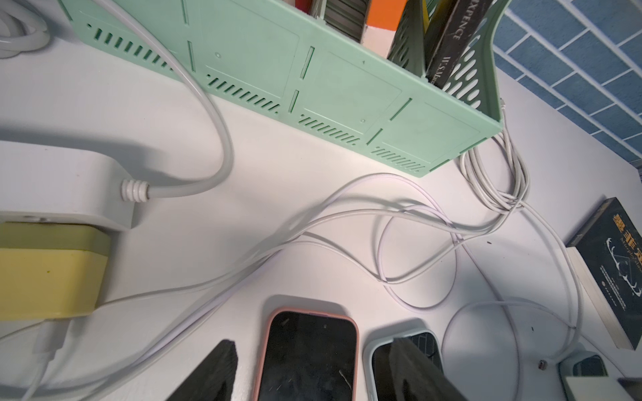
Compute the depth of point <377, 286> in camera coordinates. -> Maybe 20.2 cm.
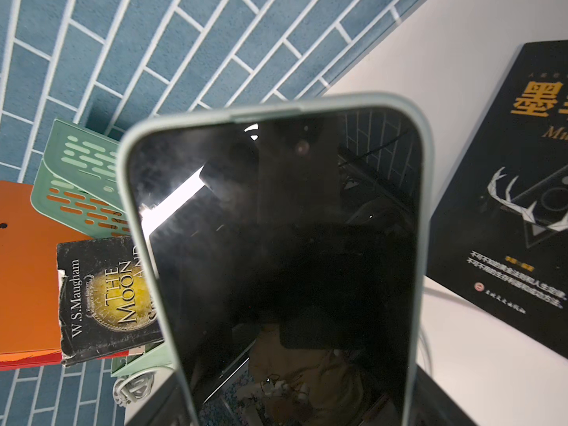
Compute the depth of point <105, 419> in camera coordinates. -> Maybe 63.1 cm.
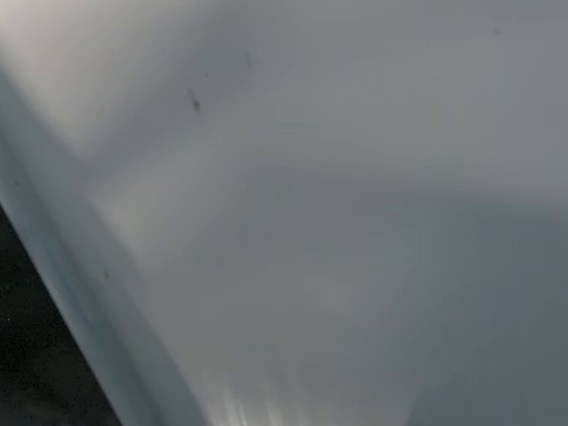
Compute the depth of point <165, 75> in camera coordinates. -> Maybe 10.6 cm.
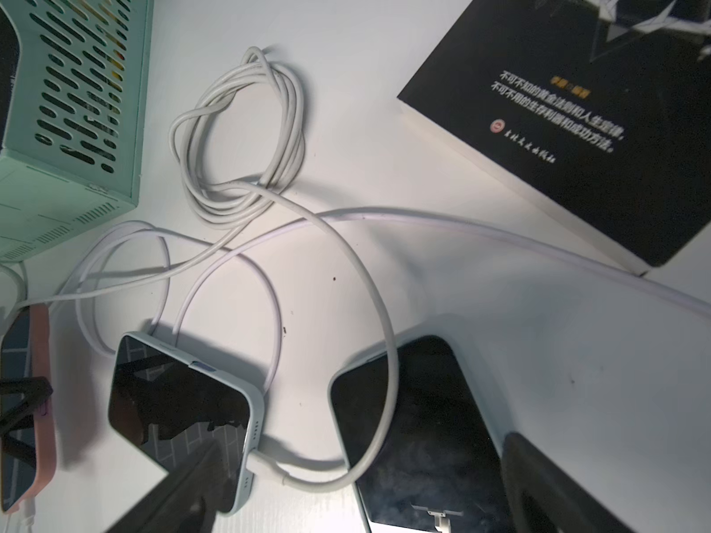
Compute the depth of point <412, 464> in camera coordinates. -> Maybe 13.7 cm.
